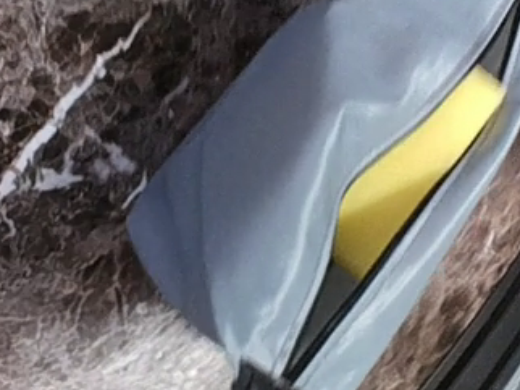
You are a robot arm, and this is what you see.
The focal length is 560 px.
If this image were projected onto a thin screen and watched from behind the screen, would the yellow block at [385, 195] appear to the right or left of the grey pouch?

left

Is the yellow block at [385, 195] the wrong answer to 'which is more to the right in this image, the yellow block at [385, 195] or the grey pouch?'

no

